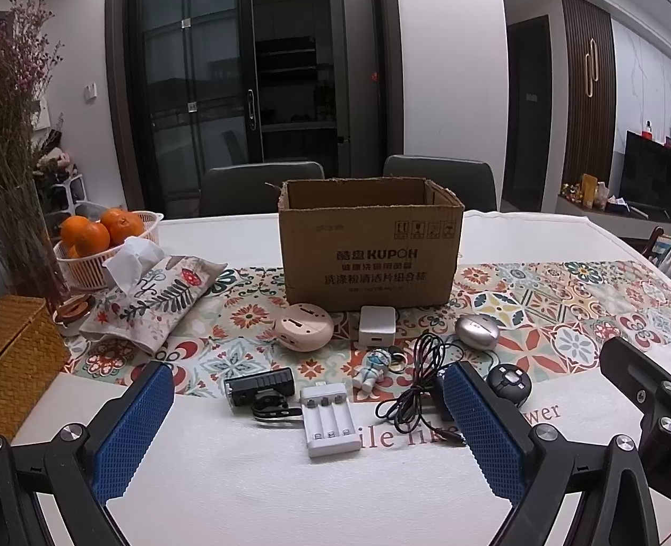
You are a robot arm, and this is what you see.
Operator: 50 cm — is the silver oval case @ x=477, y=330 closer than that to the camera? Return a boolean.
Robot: True
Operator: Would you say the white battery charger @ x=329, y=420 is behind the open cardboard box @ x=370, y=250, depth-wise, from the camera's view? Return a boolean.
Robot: False
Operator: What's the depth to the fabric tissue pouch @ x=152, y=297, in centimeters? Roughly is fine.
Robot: Roughly 37 cm
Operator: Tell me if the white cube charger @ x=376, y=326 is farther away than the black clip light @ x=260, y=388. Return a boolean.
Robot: True
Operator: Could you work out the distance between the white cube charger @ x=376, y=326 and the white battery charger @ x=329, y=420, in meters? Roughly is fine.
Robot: Roughly 0.13 m
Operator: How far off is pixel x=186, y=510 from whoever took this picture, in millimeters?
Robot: Roughly 196 mm
